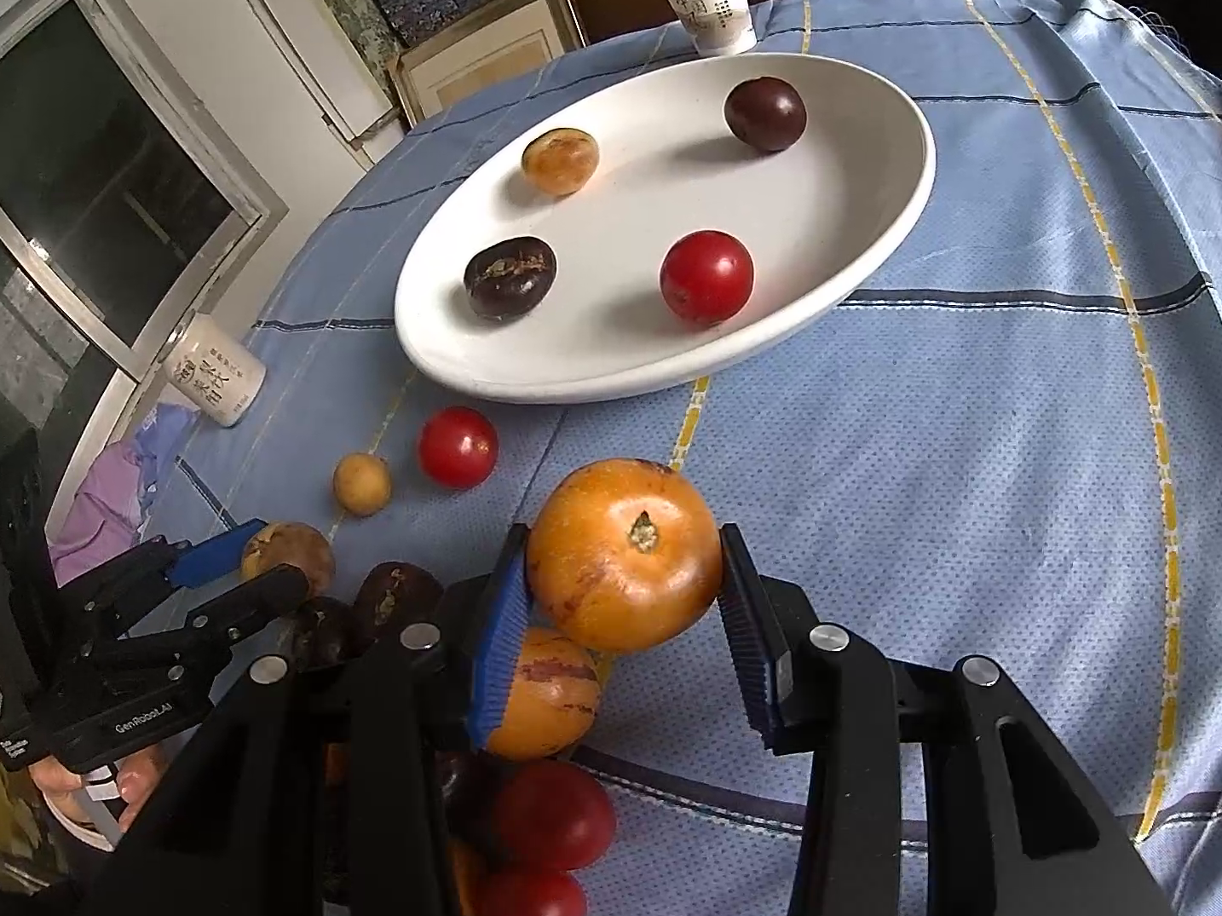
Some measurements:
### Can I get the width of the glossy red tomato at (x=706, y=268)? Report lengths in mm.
31 millimetres

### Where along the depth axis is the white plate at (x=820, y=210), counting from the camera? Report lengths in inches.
7.8 inches

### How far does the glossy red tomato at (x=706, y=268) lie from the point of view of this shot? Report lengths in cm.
16.0 centimetres

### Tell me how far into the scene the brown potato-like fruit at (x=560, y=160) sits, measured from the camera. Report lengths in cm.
25.9 centimetres

